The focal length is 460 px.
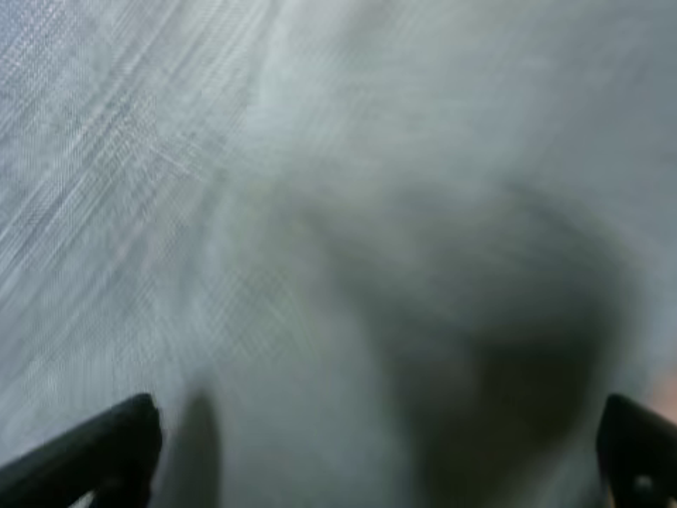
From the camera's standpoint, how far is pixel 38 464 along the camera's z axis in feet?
0.227

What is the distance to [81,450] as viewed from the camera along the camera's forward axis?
2.96 inches

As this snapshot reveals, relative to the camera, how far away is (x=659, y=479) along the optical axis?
7.2 centimetres

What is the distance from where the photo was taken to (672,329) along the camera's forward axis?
144 millimetres

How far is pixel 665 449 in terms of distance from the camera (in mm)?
69

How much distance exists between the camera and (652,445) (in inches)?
2.84

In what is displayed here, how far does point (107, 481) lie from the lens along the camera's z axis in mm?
85

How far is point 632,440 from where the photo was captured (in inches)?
3.09
